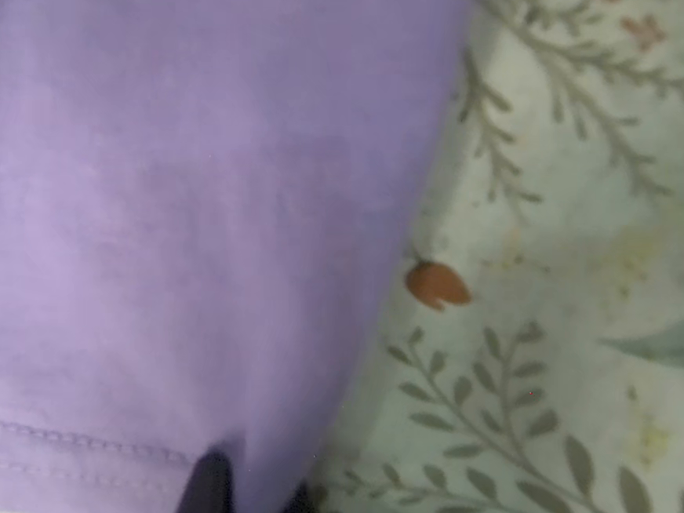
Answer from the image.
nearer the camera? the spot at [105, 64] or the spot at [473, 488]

the spot at [105, 64]

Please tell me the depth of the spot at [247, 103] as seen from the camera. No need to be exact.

around 3 inches

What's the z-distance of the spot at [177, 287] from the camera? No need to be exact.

around 3 inches

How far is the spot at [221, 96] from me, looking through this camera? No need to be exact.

around 3 inches

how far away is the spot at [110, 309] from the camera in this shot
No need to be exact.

around 3 inches

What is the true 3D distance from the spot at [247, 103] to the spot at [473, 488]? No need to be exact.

around 3 inches

